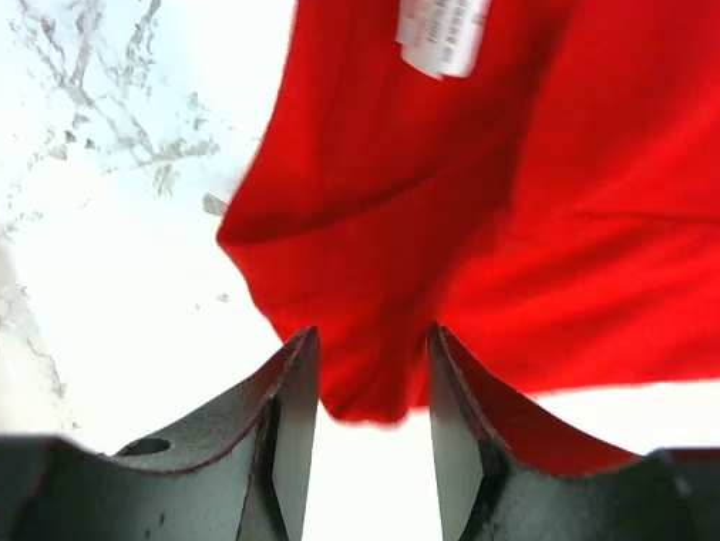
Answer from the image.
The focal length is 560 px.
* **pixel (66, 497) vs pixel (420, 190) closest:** Pixel (66, 497)
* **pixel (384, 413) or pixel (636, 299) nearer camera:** Pixel (636, 299)
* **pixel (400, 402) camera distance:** 19.6 cm
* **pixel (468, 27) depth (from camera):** 12.7 cm
